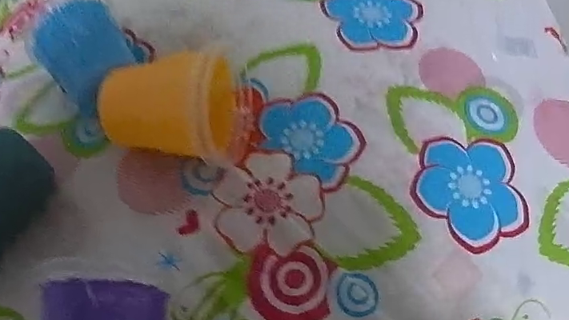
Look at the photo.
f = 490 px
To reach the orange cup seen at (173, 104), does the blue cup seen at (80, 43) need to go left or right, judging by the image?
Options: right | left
right
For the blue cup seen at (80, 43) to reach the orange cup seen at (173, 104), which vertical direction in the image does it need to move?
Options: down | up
down
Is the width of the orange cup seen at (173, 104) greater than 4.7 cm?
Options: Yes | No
Yes
